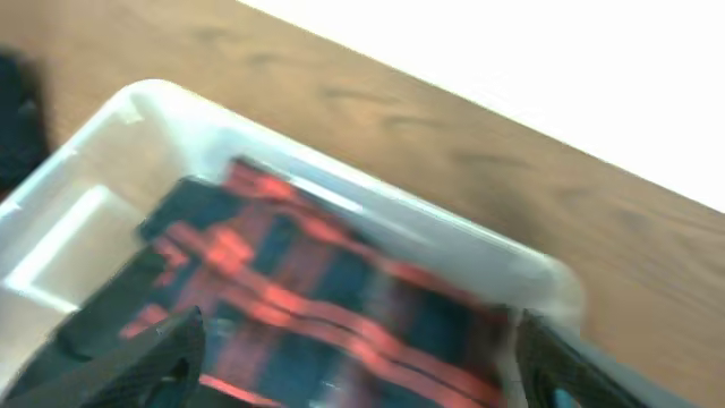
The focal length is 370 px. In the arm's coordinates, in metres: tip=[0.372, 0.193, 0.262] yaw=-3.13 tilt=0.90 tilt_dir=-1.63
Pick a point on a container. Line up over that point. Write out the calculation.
Container: pixel (160, 136)
Where the gripper would land: (336, 370)
Gap right in the picture ~ -0.171 m
Gap up in the picture ~ 0.196 m
Picture right, in the arm's axes = (cos(yaw), sin(yaw)) = (cos(-3.13), sin(-3.13)) = (-1.000, -0.012)
Picture up, in the arm's axes = (-sin(yaw), cos(yaw)) = (0.012, -1.000)
Move = gap right * picture right + gap up * picture up = -0.171 * (-1.000, -0.012) + 0.196 * (0.012, -1.000) = (0.173, -0.194) m
New position = tip + move = (0.372, 0.193) + (0.173, -0.194) = (0.545, -0.001) m
Length of the move = sqrt(0.173**2 + (-0.194)**2) = 0.260 m
Lined up to begin with (within 0.02 m)? 0.260 >= 0.02, so no
